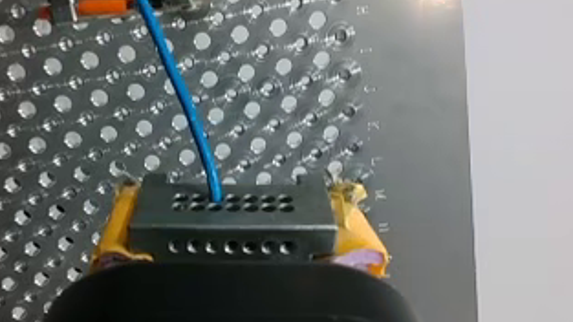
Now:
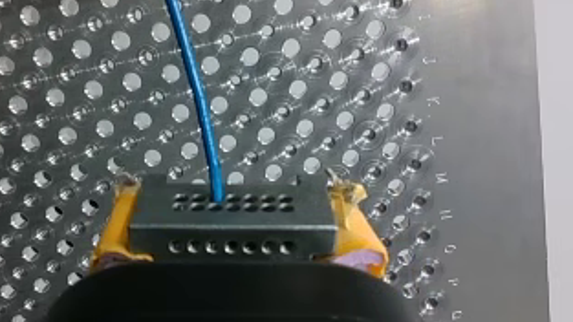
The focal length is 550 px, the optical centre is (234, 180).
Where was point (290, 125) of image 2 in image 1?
[244, 142]
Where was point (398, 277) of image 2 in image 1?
hidden
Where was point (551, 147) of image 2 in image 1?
[479, 169]
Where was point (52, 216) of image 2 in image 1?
[20, 219]
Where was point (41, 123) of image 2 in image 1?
[12, 133]
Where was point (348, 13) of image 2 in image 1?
[298, 44]
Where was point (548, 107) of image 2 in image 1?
[476, 133]
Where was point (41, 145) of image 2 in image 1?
[12, 153]
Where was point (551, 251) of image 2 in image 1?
[479, 263]
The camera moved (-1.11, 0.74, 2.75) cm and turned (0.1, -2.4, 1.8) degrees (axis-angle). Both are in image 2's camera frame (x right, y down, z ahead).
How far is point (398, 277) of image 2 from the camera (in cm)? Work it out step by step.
Same point in image 1: hidden, so can't triangulate
Depth by eye ≈ 33.0 cm
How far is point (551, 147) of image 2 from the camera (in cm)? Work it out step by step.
Same point in image 1: (479, 169)
Lens distortion: small
With the camera's turn undone = (479, 169) rotated by (-0.1, 2.4, -1.8) degrees = (507, 162)
Parallax in x = 507 - 551 = -44 px
Pixels from centre = 507 - 234 = 273 px
Depth = (focal length · move right - pixels from centre · move ahead) / parallax = (550 · (-1.11) - 273 · 2.75) / (-44) = (-610.5 - 750.75) / (-44) = -1361.25 / (-44) = 30.9 cm
